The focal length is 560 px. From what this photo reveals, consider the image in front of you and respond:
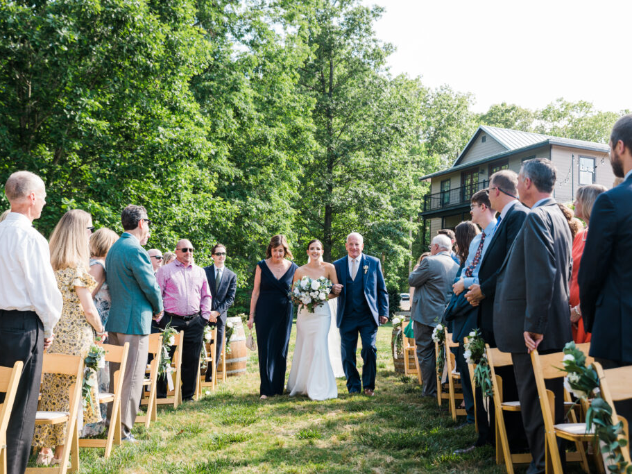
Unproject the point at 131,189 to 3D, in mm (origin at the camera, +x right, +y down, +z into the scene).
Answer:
(-5016, -1283, 15081)

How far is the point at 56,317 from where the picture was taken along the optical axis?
4.15 metres

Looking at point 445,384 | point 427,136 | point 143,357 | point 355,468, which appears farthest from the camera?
point 427,136

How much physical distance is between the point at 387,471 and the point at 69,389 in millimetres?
2916

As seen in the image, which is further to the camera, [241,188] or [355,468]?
[241,188]

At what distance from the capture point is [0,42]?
12.5 meters

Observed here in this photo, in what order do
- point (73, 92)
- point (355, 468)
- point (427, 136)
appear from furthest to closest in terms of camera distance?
point (427, 136)
point (73, 92)
point (355, 468)

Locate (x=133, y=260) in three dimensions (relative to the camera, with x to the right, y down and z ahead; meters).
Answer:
(-1.93, 0.25, 5.88)

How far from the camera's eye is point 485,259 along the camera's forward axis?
16.1ft

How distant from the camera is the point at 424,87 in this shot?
47.2 meters

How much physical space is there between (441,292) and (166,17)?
12.9 metres

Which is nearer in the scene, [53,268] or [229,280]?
[53,268]

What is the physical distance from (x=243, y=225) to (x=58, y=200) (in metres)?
10.0

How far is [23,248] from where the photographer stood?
405 cm

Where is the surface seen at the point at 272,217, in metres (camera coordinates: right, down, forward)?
(-1.86, -0.84, 24.07)

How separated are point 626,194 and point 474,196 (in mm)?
2674

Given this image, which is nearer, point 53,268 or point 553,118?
point 53,268

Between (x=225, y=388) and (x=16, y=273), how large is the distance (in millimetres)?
5754

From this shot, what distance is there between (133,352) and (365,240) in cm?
2530

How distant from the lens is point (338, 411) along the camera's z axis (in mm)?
7451

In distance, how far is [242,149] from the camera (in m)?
23.9

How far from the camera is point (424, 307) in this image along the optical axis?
327 inches

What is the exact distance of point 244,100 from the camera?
2197 cm
